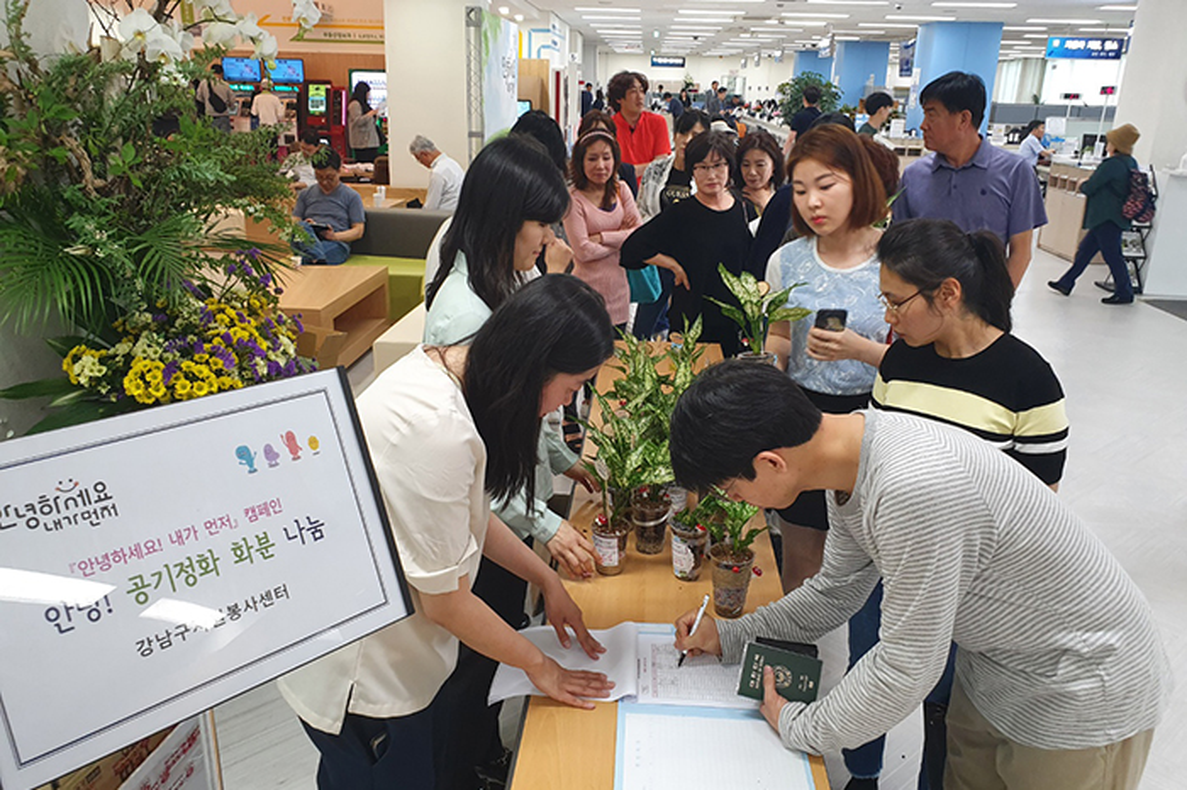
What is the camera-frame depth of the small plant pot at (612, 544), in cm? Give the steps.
Edges: (611, 519), (603, 575)
Real size parallel to the image plane ≈ 12.7 cm
Size in the image = √((611 − 603)² + (575 − 519)²) = 57 px
Focal length ≈ 840 px
Depth = focal length × real size / size in the image = 840 × 12.7 / 57 = 187.2 cm
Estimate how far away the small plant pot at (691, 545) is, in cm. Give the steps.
Edges: (679, 520), (683, 581)
Real size parallel to the image plane ≈ 13.6 cm
Size in the image = √((683 − 679)² + (581 − 520)²) = 61 px
Depth = focal length × real size / size in the image = 840 × 13.6 / 61 = 187.3 cm
